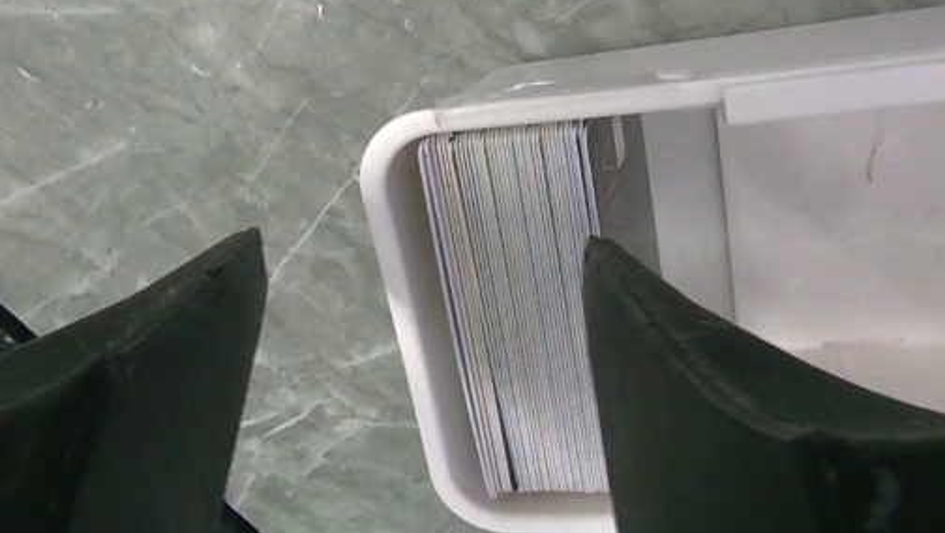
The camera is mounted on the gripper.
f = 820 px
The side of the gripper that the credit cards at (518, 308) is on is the right.
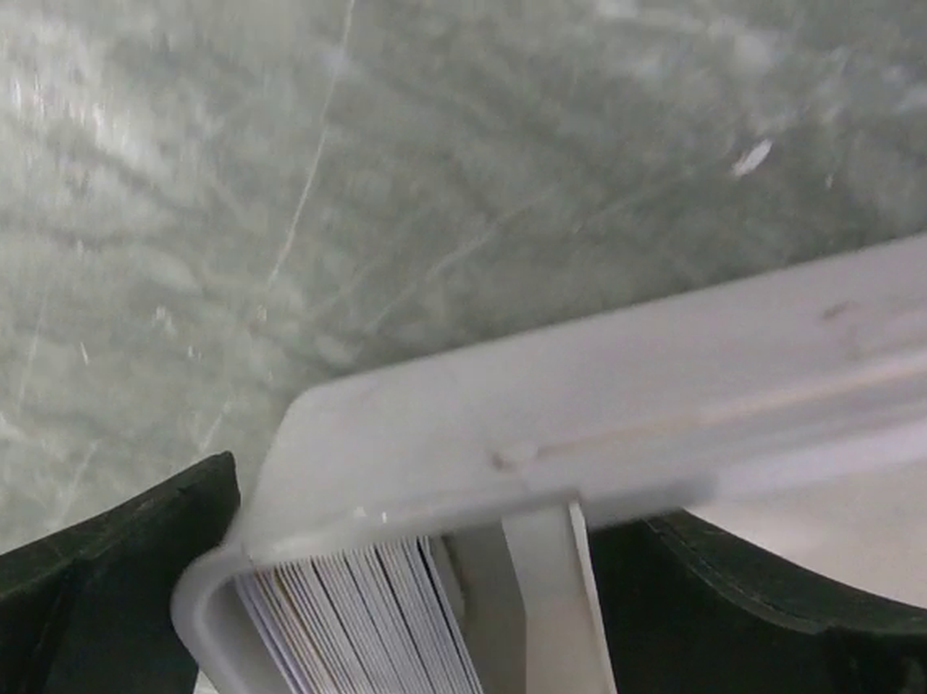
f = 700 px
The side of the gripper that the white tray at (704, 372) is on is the right.
